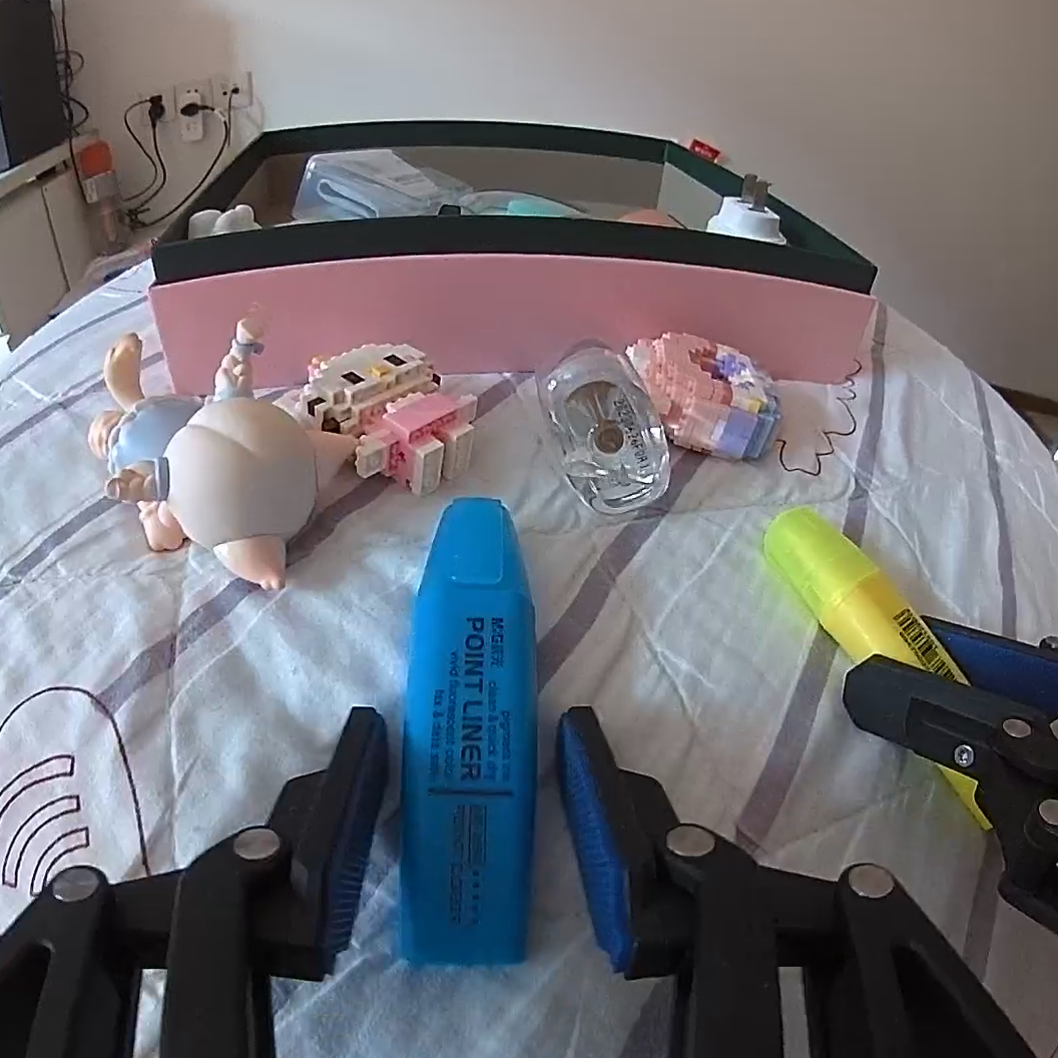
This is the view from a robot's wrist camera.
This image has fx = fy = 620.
To grasp the blue highlighter marker located at column 471, row 761, the gripper must open about 2.4 centimeters.
Of the blue highlighter marker located at column 471, row 761 and the pig-like plastic doll located at column 220, row 471, the one farther from the camera is the pig-like plastic doll.
distance from the pink-and-white brick-built toy located at column 373, row 407 to the blue highlighter marker located at column 471, row 761 is roughly 9.9 centimeters
